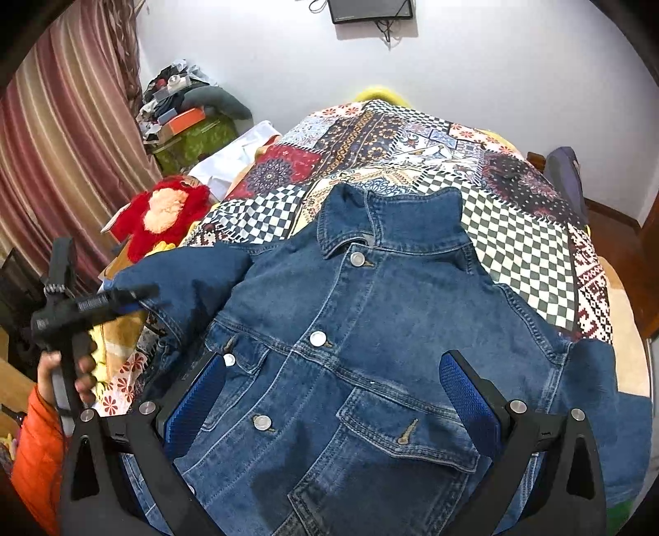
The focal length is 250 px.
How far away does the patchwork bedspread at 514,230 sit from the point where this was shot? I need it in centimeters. 29.9 centimeters
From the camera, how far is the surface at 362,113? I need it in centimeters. 58.1 centimeters
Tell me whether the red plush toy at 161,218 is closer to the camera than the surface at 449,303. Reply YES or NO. NO
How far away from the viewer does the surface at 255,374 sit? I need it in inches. 9.9 inches
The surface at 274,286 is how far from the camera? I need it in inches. 12.4 inches
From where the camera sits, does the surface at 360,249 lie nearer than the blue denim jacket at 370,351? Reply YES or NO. NO
